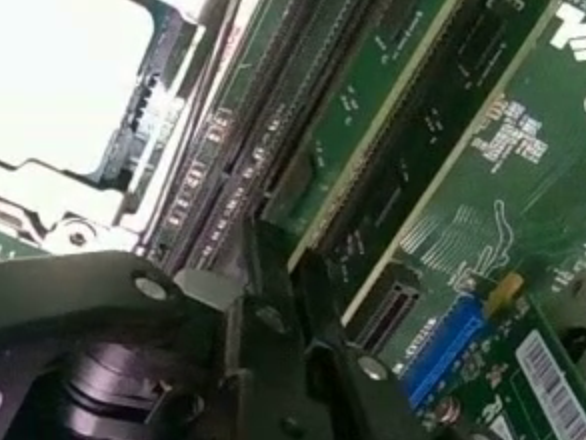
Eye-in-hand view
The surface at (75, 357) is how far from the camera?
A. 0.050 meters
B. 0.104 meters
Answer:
B. 0.104 meters
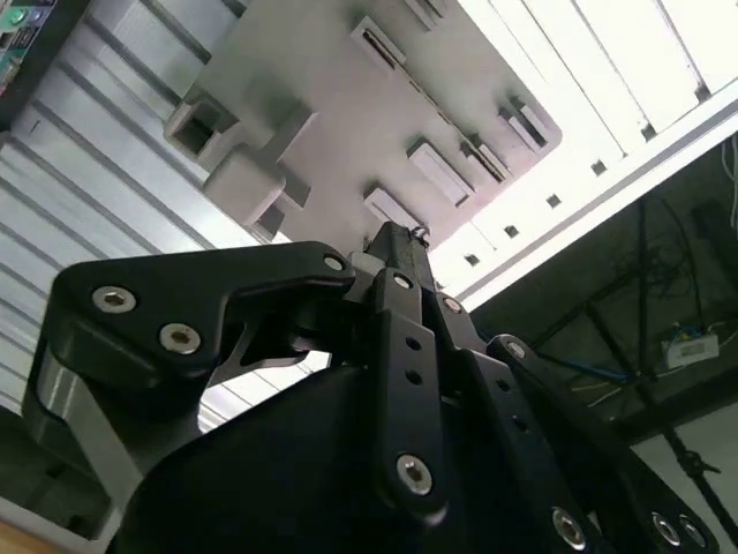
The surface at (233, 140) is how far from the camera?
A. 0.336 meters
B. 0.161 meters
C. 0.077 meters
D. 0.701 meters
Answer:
A. 0.336 meters
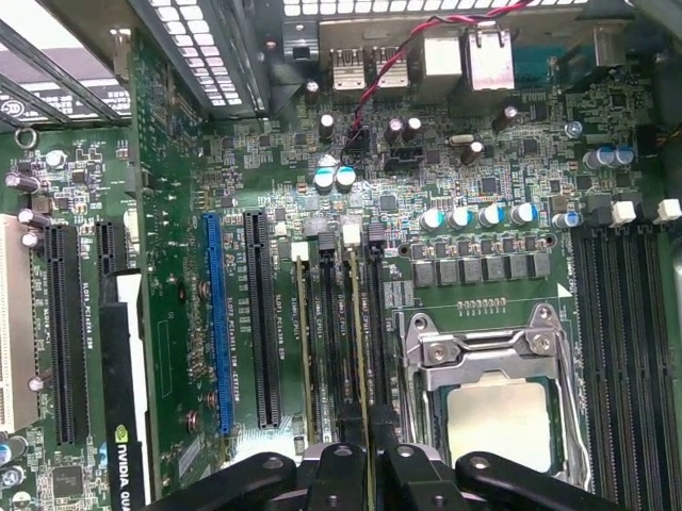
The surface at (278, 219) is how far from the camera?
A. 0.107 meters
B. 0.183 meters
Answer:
B. 0.183 meters
